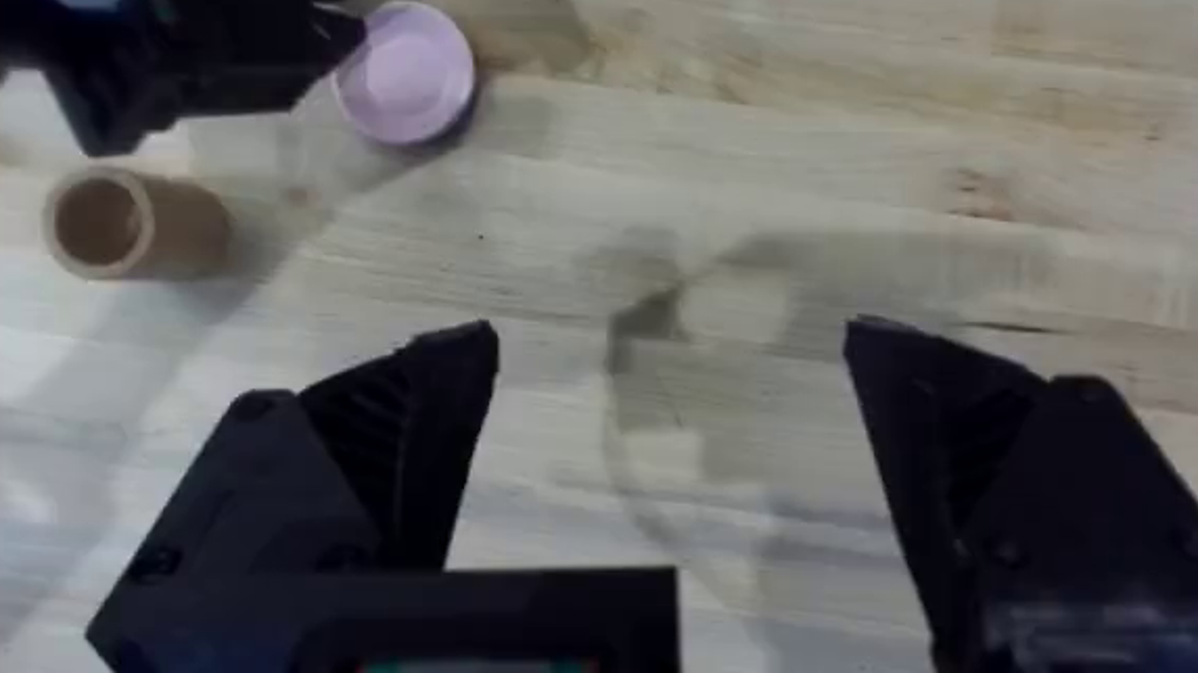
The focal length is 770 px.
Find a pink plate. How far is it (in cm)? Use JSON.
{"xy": [402, 80], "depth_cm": 43.0}
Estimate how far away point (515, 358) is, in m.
0.431
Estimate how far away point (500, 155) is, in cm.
43.2
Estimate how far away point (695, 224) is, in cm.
42.9
